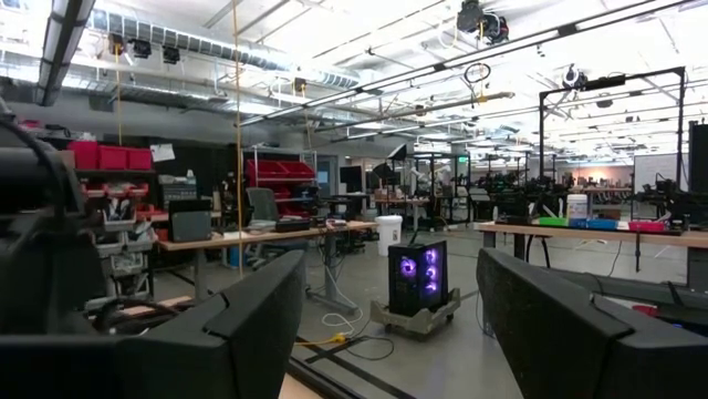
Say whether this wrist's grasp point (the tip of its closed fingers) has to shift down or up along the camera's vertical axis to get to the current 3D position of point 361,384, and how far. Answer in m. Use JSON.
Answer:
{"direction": "down", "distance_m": 0.894}

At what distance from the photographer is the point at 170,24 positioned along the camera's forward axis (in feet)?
10.092

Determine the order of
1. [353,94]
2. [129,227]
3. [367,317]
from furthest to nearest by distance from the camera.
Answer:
[353,94], [367,317], [129,227]

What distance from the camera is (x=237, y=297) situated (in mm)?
71

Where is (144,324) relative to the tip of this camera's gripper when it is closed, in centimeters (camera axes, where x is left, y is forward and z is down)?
(39.7, 54.0, 20.7)

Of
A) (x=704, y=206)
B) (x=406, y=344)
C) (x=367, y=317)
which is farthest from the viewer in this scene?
(x=367, y=317)

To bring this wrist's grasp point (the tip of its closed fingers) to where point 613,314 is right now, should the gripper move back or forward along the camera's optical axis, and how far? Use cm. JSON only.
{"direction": "back", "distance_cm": 4.5}

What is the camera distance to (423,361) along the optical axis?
1.981 metres

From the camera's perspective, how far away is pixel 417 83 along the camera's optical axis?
15.354ft

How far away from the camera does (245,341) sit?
0.208 feet

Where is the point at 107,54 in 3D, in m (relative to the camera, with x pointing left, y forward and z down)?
(2.454, 3.509, -1.447)

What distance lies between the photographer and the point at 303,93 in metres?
4.683

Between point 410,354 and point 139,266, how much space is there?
1554 millimetres

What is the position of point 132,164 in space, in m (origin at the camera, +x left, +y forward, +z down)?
(1.196, 1.902, -0.195)

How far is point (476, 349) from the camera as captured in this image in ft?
6.846

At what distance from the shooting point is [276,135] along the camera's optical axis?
4883 mm

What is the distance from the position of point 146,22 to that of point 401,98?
9.964ft

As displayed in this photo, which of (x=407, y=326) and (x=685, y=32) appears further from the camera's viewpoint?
(x=685, y=32)

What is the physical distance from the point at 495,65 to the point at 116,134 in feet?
14.852

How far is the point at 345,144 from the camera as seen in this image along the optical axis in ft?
16.142

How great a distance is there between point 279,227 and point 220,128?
2.804 m

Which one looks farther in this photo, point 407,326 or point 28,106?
point 28,106

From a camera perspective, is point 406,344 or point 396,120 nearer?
point 406,344

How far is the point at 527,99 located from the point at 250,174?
361.4cm

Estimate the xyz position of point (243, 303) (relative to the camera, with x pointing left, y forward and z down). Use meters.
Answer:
(0.022, 0.069, 0.020)

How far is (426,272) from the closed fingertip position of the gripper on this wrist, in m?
2.399

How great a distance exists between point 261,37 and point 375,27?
1.166m
